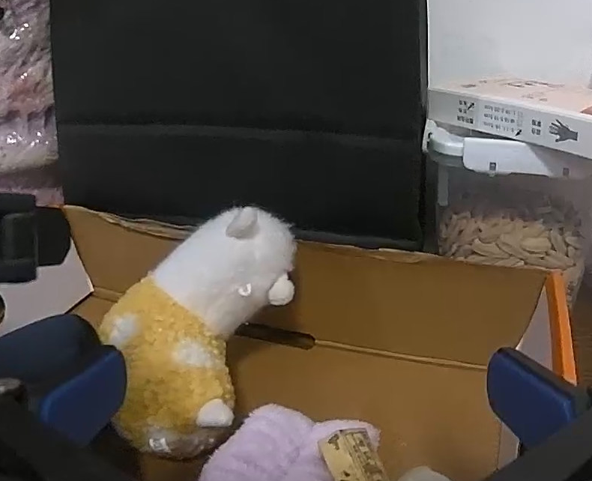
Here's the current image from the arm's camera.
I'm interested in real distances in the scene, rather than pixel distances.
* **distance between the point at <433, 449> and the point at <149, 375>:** 14.1 cm
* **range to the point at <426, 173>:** 32.0 cm
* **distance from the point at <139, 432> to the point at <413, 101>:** 21.3 cm
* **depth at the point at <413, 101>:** 28.6 cm
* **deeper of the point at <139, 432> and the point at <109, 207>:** the point at <109, 207>
